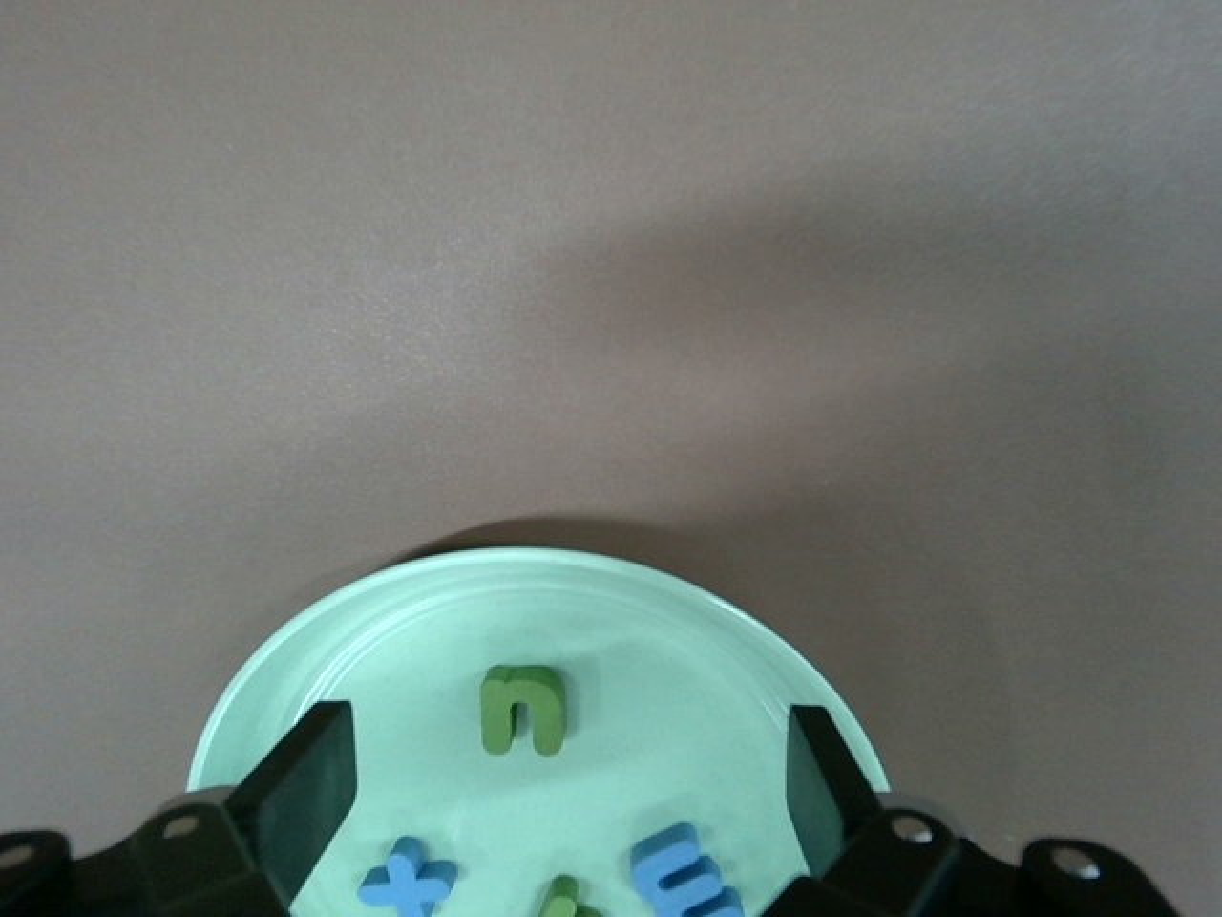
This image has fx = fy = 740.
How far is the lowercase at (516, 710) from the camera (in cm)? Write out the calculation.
Actual size: about 2.4 cm
Edge pixels: (482, 710), (566, 710)
Size in pixels = 566 - 482 = 84 px
Depth = focal length * actual size / size in pixels = 740 * 2.4 / 84 = 21.1 cm
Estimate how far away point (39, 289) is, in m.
0.198
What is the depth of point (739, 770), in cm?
21.7
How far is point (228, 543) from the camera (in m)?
0.213
